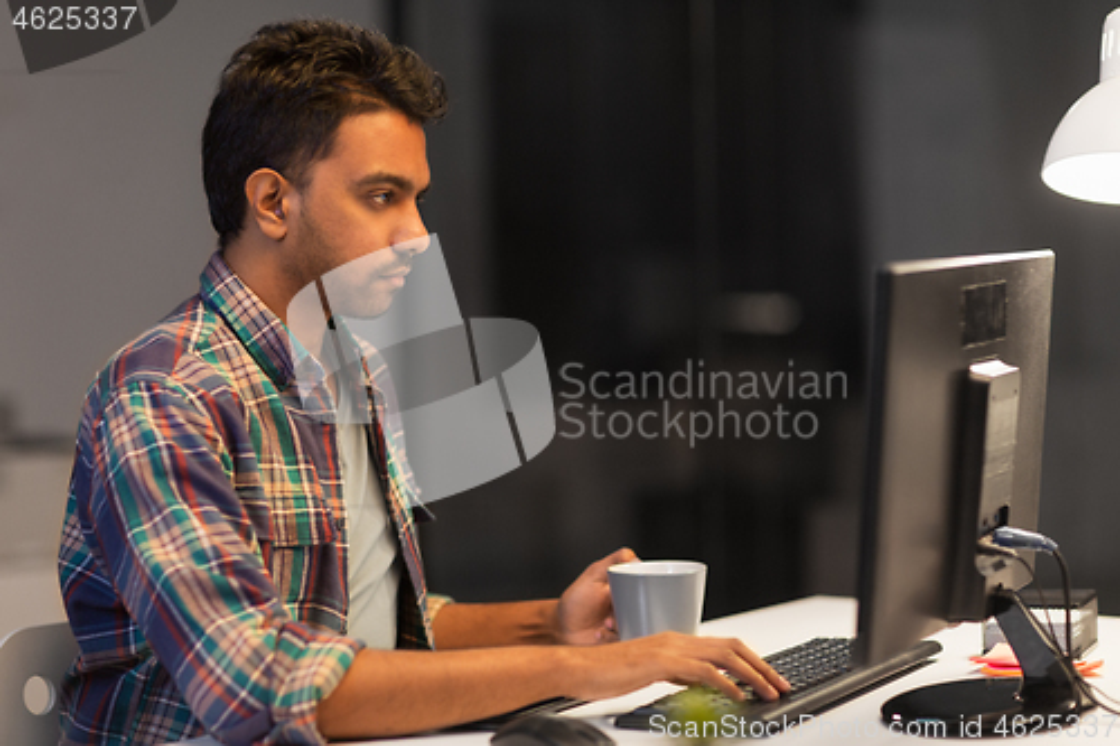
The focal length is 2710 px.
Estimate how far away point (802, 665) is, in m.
2.453
